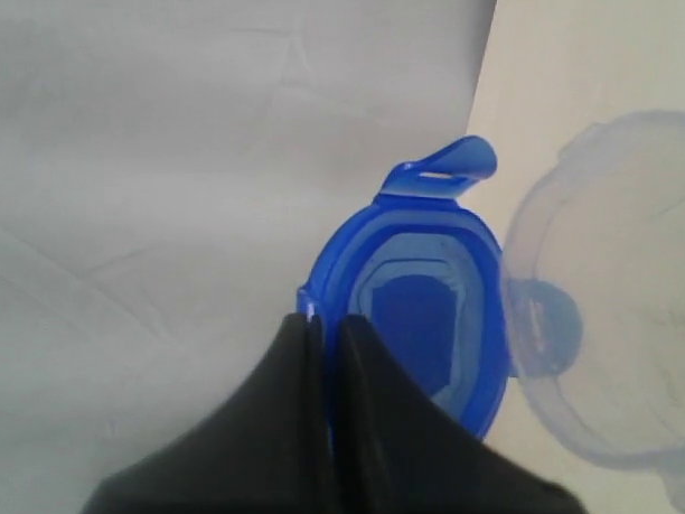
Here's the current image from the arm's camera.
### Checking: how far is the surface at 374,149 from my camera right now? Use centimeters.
Roughly 50.9cm

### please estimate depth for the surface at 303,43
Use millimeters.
Roughly 477mm

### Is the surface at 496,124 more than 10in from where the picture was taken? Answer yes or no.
Yes

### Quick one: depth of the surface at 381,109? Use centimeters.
Roughly 50.6cm

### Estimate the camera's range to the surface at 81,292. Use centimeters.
Roughly 45.0cm

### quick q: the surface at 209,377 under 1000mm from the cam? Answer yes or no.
Yes

